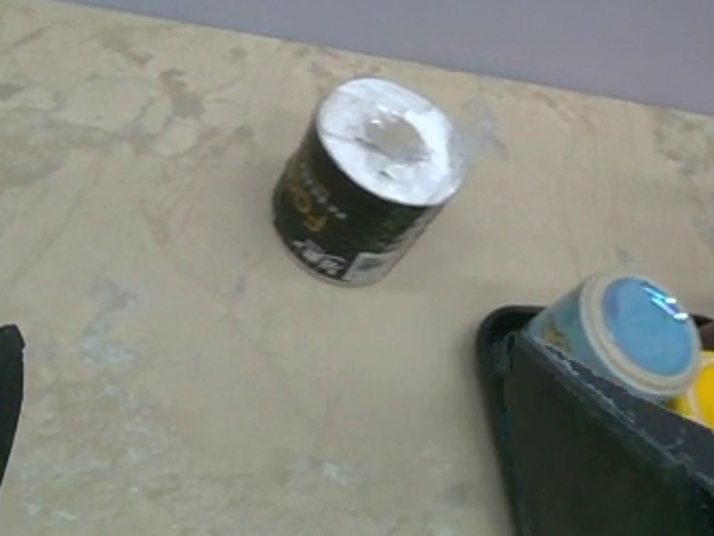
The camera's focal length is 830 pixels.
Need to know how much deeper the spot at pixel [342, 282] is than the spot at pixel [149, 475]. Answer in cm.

10.7

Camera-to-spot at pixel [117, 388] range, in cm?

47.6

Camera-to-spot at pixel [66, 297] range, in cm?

49.0

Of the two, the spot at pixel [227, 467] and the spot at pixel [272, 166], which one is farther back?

spot at pixel [272, 166]

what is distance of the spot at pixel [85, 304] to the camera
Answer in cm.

49.3

